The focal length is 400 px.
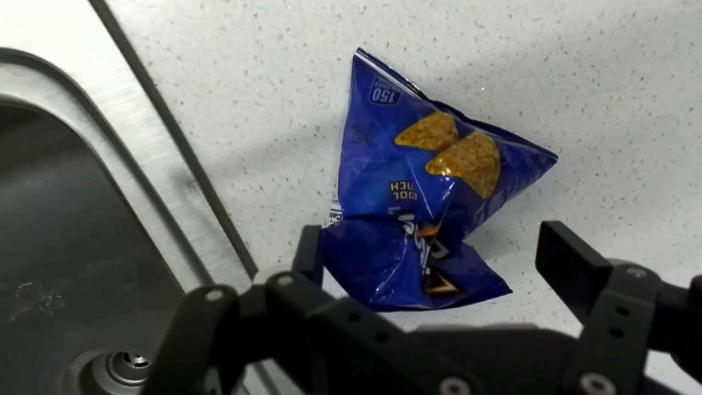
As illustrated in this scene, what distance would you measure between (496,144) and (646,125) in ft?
0.476

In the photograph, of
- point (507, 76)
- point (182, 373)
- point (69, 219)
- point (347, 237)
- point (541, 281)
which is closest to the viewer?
point (182, 373)

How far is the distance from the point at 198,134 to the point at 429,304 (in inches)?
6.41

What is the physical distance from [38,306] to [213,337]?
0.410 meters

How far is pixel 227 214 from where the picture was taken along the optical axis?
0.254 m

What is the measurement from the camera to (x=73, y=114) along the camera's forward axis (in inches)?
8.79

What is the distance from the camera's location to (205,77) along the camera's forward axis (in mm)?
227

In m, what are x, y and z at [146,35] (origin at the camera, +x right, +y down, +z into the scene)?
(-0.112, -0.085, 0.216)

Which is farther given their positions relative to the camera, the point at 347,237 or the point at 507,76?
the point at 507,76

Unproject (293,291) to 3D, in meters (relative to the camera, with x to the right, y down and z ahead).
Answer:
(-0.016, 0.026, 0.107)

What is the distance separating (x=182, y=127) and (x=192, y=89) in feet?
0.075

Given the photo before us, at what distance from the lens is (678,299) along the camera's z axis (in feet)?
0.360

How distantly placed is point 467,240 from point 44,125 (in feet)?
1.150

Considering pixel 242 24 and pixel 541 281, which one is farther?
pixel 541 281

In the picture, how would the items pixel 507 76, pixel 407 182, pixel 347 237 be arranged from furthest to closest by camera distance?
pixel 507 76, pixel 347 237, pixel 407 182

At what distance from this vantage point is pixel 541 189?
28.4 cm

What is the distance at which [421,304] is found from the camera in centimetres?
21.1

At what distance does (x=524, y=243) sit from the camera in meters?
0.297

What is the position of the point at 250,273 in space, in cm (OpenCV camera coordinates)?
(-6.9, 5.4, 26.8)

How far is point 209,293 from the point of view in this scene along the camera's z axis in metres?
0.108

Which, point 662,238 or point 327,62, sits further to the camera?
point 662,238

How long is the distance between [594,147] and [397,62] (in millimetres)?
154

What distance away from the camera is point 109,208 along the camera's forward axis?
36.5 centimetres
